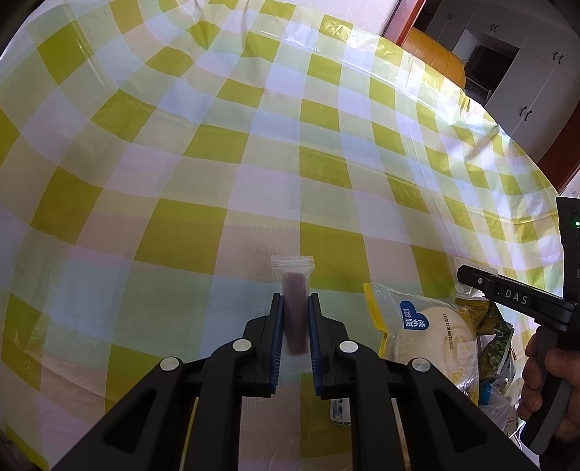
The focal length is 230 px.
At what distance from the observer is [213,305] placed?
0.130 meters

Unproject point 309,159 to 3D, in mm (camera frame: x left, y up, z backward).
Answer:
(-20, 81, -239)

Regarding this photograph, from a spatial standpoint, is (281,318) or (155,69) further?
(155,69)

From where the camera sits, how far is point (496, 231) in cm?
29.6

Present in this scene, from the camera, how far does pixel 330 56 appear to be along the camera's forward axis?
315 millimetres

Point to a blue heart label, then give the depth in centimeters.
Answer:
[412, 317], 12.2 centimeters

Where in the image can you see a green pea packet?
(496, 341)

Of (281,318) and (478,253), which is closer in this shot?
(281,318)

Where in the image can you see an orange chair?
(435, 56)

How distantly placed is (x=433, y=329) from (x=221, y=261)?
0.143 meters

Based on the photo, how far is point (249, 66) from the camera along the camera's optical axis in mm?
279

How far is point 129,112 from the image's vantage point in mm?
174

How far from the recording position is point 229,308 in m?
0.132

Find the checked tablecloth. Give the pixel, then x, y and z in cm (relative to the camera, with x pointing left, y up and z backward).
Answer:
(219,143), at (7.1, 9.2, -21.5)

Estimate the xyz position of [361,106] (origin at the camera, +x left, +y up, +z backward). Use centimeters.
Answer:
(-11.5, 21.0, -32.6)

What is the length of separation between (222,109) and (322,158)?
5.25 inches

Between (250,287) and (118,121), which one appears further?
(118,121)

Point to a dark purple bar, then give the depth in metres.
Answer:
(293, 282), 0.114 metres

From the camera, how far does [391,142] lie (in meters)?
0.317

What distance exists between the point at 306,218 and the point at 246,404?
5.60 inches

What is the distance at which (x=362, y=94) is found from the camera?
1.087 feet

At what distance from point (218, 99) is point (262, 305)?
0.249m
